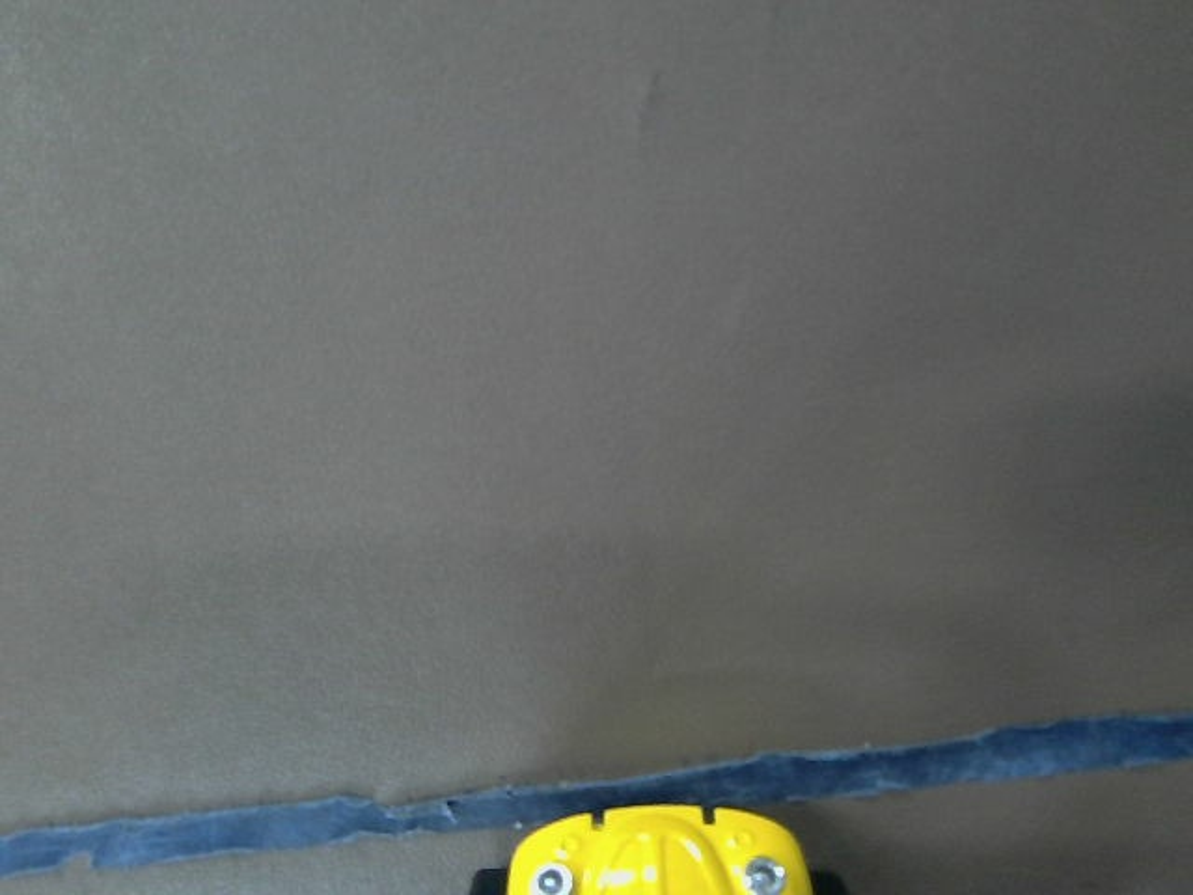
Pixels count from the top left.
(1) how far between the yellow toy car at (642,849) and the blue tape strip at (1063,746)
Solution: 70 mm
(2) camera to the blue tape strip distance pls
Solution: 139 mm
